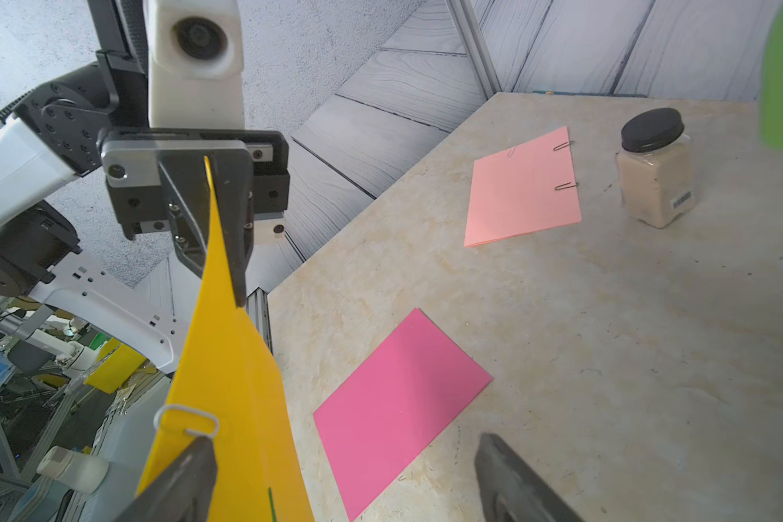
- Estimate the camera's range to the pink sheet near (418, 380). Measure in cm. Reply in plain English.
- The range from the camera to the pink sheet near (418, 380) is 39.1 centimeters.
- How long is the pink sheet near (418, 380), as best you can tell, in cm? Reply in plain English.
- Physically, the pink sheet near (418, 380) is about 20.3 centimeters in length.
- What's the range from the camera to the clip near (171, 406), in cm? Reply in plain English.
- The estimated depth of the clip near (171, 406) from the camera is 8.7 centimeters.
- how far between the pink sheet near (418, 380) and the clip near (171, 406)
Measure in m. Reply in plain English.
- The straight-line distance between the pink sheet near (418, 380) and the clip near (171, 406) is 0.346 meters.
